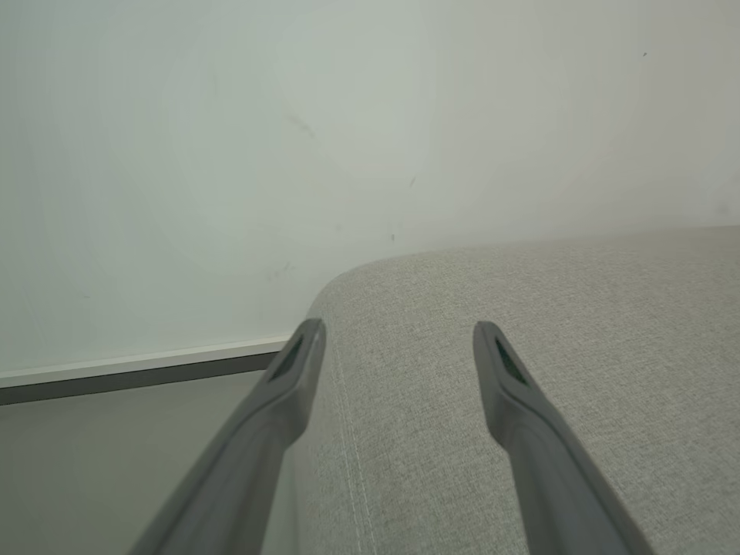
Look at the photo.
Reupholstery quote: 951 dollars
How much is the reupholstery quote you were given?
951 dollars
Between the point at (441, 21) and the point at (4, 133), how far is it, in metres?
Approx. 0.565 metres
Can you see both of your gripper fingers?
Yes, both of my gripper fingers are in view.
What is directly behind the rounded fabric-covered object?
A pale wall
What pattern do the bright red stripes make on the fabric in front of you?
The fabric has no red stripes; it is a plain greyish colour.
